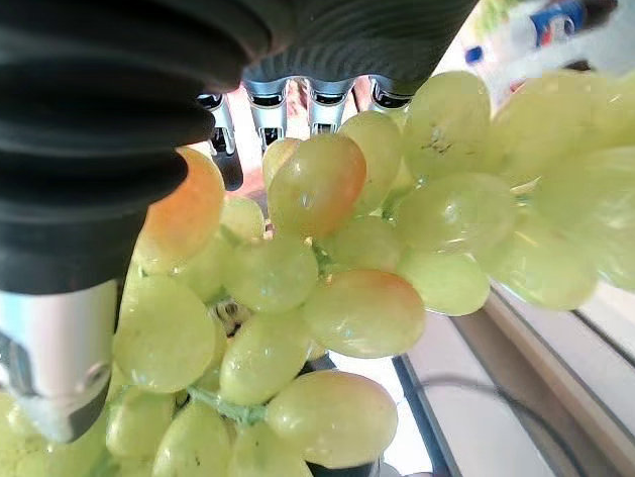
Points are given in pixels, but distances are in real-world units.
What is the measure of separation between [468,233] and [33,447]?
14.1 cm

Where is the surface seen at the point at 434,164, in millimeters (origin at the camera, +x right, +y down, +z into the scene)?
(36, -22, 101)

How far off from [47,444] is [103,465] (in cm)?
1.8

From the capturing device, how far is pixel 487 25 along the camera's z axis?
55.9cm

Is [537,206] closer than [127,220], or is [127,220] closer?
[127,220]

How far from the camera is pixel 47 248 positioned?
1.96 inches

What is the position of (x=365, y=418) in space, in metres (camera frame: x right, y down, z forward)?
(0.013, 0.048, 0.083)

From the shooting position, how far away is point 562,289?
0.283 ft

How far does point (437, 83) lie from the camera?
10.1 cm

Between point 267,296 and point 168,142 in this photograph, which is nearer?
point 168,142

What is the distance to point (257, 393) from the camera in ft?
0.278

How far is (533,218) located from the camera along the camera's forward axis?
0.096 meters

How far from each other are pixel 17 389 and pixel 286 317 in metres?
0.060

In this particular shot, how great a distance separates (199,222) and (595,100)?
0.106 metres

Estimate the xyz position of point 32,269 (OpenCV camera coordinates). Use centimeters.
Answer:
(-4.7, 0.5, 5.0)

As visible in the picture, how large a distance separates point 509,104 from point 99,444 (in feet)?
0.505

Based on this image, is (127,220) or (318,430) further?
(318,430)

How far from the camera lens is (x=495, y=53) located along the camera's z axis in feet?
1.853

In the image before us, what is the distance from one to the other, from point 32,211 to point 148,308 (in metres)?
0.044

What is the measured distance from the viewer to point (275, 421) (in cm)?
8.7

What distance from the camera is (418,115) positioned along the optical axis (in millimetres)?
100
